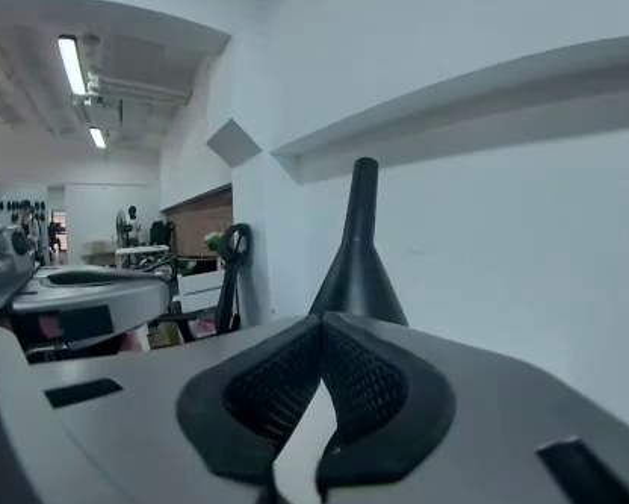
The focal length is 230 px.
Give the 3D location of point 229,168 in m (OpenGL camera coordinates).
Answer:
(-0.626, 0.580, -1.518)

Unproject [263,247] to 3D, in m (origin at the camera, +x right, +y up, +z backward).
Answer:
(-0.231, 0.017, -1.037)

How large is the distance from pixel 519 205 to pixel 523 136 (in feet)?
0.575

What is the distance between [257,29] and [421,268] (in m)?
1.378

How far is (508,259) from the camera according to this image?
490mm

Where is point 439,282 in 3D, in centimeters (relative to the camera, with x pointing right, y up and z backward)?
(37.8, -10.4, -65.3)

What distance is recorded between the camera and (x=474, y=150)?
49.4 centimetres

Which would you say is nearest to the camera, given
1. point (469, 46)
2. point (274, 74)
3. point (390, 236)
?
point (469, 46)

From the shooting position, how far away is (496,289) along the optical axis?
0.528m

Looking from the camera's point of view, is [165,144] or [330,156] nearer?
[330,156]

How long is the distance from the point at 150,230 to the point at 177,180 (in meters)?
3.380

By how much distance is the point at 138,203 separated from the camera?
5210 millimetres

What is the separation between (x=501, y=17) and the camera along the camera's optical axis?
0.232 meters

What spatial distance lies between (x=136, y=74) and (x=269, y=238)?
3.166m

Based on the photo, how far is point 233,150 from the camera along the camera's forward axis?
1061mm

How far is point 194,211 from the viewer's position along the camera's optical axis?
2.966 metres

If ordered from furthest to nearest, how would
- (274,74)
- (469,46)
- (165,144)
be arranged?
(165,144), (274,74), (469,46)

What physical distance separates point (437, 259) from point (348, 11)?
0.887 metres

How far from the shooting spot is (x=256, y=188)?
1.033 m

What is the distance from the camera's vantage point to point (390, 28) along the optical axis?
42.4 centimetres

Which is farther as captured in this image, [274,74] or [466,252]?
[274,74]

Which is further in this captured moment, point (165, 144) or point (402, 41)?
point (165, 144)

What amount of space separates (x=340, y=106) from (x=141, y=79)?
126.83 inches
